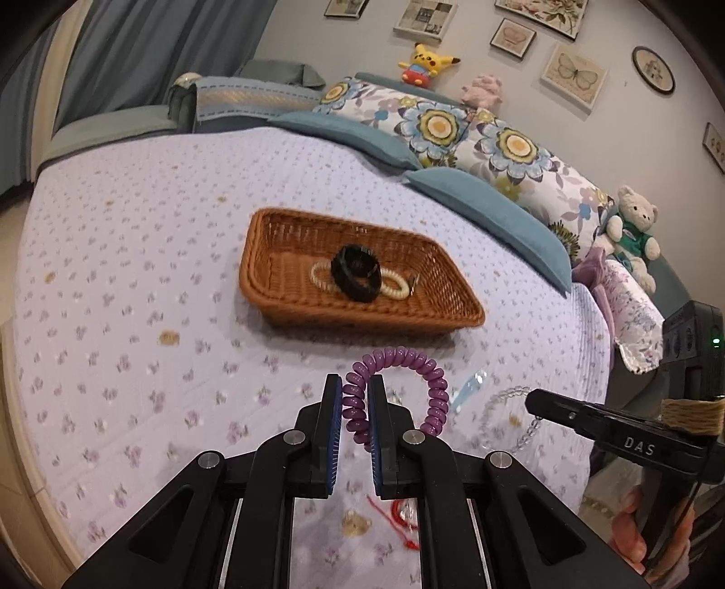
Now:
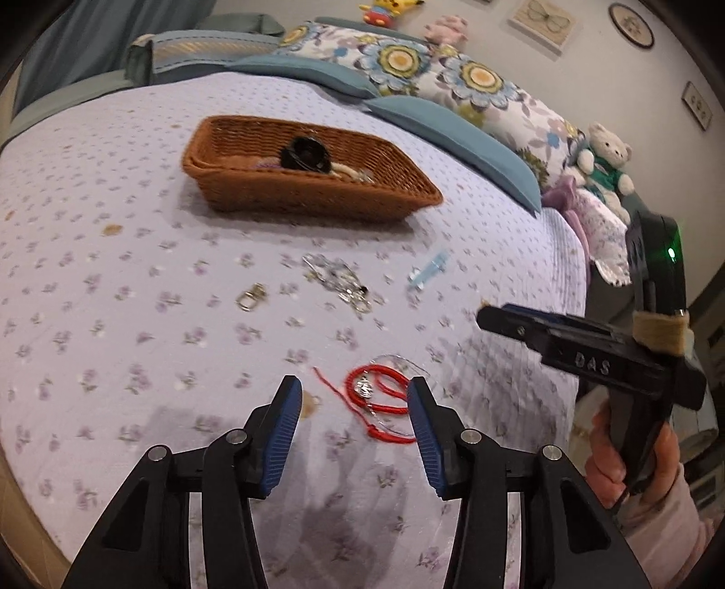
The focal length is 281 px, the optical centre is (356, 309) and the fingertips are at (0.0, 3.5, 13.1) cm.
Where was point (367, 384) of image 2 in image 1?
[409, 510]
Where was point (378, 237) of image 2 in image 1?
[423, 354]
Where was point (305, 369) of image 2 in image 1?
[360, 497]
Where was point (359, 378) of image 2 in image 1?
[403, 503]
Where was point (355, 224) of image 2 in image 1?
[402, 341]
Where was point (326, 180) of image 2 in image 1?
[382, 314]
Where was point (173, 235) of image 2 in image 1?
[233, 356]
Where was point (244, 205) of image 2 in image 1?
[300, 325]
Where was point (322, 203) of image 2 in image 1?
[374, 325]
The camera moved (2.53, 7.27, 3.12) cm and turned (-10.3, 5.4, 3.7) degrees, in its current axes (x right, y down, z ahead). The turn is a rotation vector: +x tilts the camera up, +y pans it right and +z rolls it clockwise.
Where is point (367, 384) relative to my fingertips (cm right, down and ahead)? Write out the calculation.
In image 1: (409, 510)
Lens distortion: too large to triangulate
Depth by eye ≈ 17.9 cm
Right of the camera = (x - centre x) · depth / focal length = (367 - 356) · 17.9 / 281 = 0.7 cm
Down from the camera = (y - centre y) · depth / focal length = (384 - 309) · 17.9 / 281 = 4.8 cm
Offset = (right, down, depth) - fingertips = (0.7, 4.8, 17.9) - (0.0, 3.5, 13.1) = (0.7, 1.3, 4.8) cm
Between the fingers? no
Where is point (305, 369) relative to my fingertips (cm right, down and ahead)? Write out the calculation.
In image 1: (360, 497)
Lens distortion: too large to triangulate
Depth by eye ≈ 17.4 cm
Right of the camera ≈ -3.3 cm
Down from the camera ≈ 3.8 cm
Offset = (right, down, depth) - fingertips = (-3.3, 3.8, 17.4) - (0.0, 3.5, 13.1) = (-3.3, 0.3, 4.3) cm
Between the fingers? no
